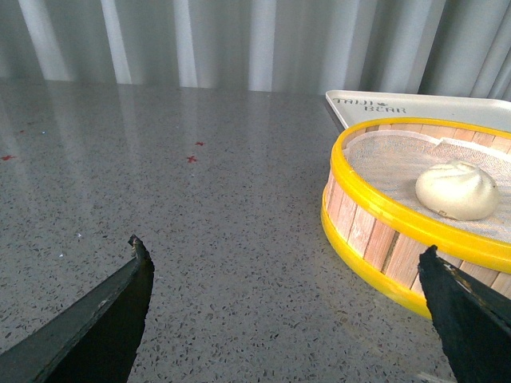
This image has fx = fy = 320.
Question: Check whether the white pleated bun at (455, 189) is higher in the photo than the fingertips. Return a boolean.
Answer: true

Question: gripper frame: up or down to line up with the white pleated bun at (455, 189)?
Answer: down

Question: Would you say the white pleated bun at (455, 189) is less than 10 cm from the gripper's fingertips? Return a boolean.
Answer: false

